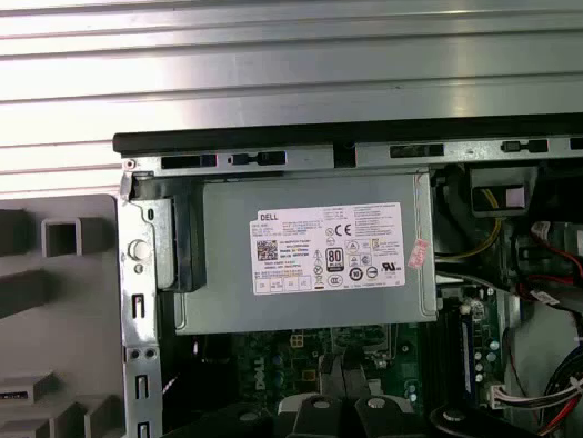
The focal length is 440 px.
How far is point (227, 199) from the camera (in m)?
0.227
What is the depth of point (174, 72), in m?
0.253
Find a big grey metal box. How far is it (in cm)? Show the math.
Location: (228, 305)
Endpoints: (205, 257), (413, 245)
Size in the image = √((413 - 205)² + (257 - 245)²) = 208 px
Real size ≈ 10.6 cm
Distance = focal length × real size / size in the image = 440 × 10.6 / 208 = 22.4 cm
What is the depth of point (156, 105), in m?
0.249
